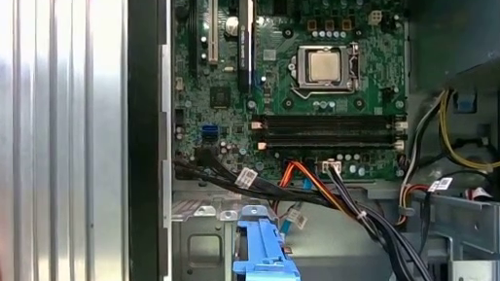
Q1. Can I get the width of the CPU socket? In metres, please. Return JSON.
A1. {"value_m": 0.047}

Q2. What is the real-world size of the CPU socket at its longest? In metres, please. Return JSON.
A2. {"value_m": 0.073}

